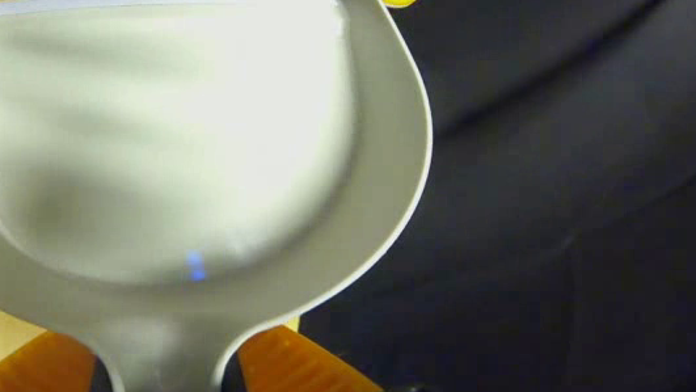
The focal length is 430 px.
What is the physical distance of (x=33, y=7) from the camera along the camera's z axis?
122 millimetres

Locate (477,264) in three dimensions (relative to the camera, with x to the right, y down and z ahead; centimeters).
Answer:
(24.7, 14.3, 74.0)

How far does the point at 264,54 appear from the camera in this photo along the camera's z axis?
168 mm

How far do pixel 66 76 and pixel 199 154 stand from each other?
0.227 ft

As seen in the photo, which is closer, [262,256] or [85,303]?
[85,303]

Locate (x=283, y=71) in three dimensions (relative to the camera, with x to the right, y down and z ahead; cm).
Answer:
(-2.6, -6.0, 17.2)

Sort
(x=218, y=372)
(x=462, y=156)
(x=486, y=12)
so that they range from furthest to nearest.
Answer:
(x=462, y=156) → (x=486, y=12) → (x=218, y=372)

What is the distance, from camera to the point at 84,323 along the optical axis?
104 millimetres

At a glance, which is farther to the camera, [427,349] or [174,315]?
[427,349]

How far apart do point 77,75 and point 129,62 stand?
0.076ft

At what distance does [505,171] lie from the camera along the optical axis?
70.6cm

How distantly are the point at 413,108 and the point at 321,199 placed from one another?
5.3 cm

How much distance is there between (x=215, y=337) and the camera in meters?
0.116

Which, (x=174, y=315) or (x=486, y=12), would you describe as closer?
(x=174, y=315)

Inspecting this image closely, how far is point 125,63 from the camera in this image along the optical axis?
0.145 meters

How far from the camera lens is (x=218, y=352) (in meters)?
0.111

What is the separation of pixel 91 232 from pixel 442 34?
605mm

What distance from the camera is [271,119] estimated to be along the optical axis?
170 mm

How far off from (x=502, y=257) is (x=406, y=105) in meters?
0.629

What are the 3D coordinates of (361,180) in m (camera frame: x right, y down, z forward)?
(0.005, -0.007, 0.166)

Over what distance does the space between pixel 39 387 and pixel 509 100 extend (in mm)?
738

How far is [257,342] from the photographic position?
12.0 centimetres

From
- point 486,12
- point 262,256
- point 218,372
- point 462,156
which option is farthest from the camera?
point 462,156
